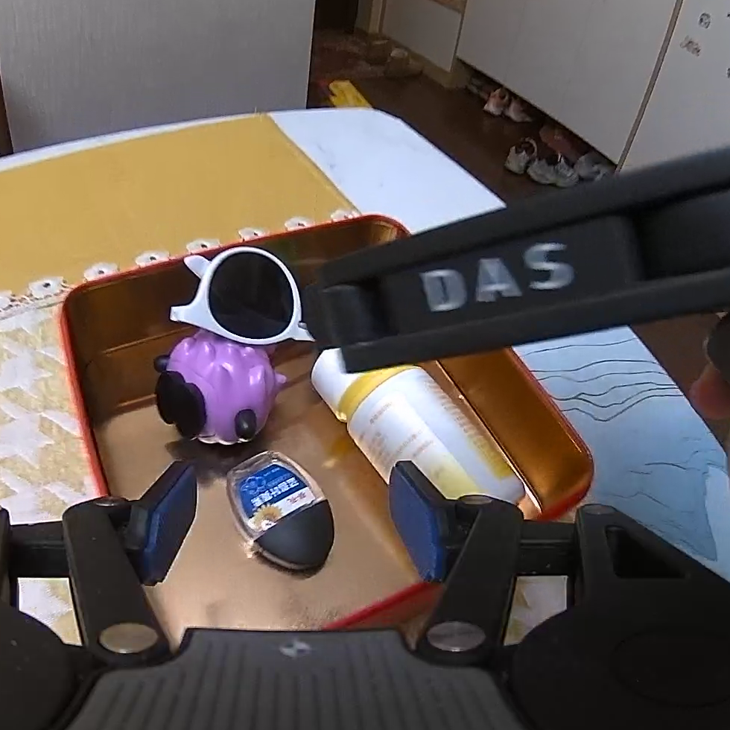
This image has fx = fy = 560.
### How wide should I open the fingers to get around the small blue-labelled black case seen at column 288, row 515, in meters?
0.037 m

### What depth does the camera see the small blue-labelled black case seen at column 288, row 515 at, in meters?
0.223 m

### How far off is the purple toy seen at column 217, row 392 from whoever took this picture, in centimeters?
23.4 cm

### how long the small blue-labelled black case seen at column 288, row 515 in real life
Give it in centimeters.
5.6 cm

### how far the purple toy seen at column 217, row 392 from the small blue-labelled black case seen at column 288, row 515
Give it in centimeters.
6.0 cm

